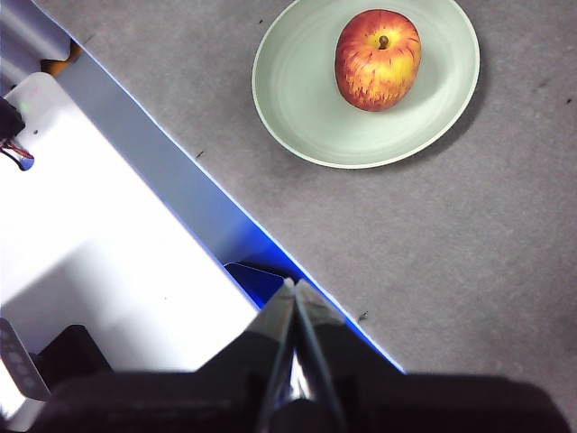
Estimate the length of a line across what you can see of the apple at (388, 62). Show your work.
Real span ≈ 6.7 cm
Edges: (336, 50), (417, 70)
Apparent span = √((417 - 336)² + (70 - 50)²) = 83 px
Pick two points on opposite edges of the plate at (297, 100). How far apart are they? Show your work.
Real span ≈ 19.6 cm
Edges: (251, 84), (475, 84)
Apparent span = 475 - 251 = 224 px
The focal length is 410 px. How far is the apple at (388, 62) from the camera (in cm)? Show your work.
Distance from the camera = focal length × real span / apparent span = 410 × 6.7 / 83 = 33.1 cm
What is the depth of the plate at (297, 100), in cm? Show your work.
Distance from the camera = focal length × real span / apparent span = 410 × 19.6 / 224 = 35.9 cm
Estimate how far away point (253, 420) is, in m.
0.07
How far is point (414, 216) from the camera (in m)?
0.34
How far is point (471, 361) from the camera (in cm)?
30.1
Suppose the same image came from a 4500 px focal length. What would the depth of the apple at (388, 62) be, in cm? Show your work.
Distance from the camera = focal length × real span / apparent span = 4500 × 6.7 / 83 = 363.3 cm
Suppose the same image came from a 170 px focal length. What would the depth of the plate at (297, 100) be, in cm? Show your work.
Distance from the camera = focal length × real span / apparent span = 170 × 19.6 / 224 = 14.9 cm
